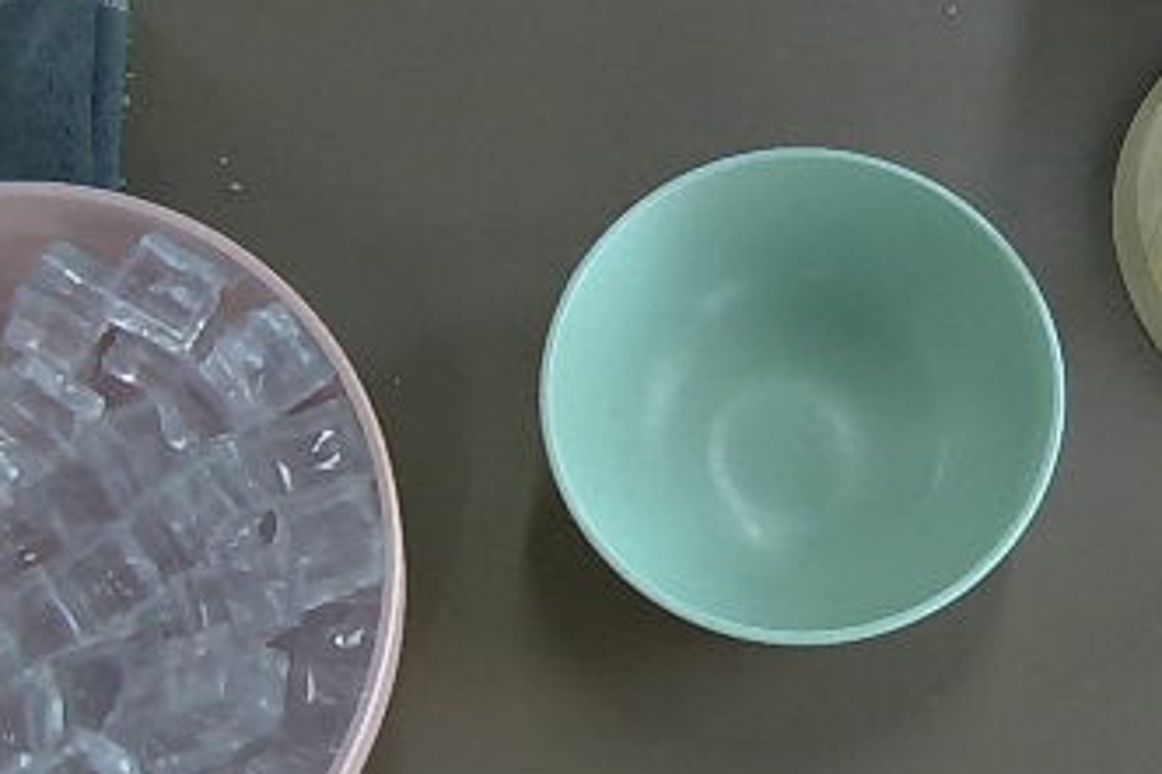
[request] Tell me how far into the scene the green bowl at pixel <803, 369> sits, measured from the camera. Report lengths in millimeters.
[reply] 460 millimeters
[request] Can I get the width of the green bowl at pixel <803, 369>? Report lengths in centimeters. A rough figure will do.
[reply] 13 centimeters
